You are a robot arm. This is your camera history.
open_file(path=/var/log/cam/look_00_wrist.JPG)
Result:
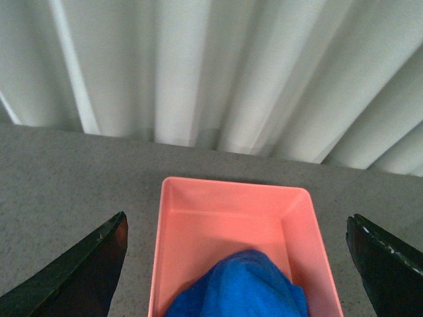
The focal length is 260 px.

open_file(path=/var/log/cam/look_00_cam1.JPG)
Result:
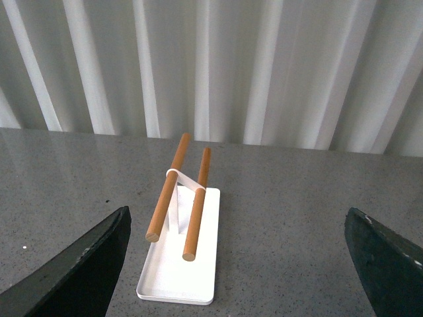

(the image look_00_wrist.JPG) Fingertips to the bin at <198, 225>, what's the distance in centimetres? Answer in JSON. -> {"answer_cm": 39.4}
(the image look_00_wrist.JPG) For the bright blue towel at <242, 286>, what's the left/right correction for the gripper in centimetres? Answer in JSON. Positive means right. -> {"right_cm": 3.1}
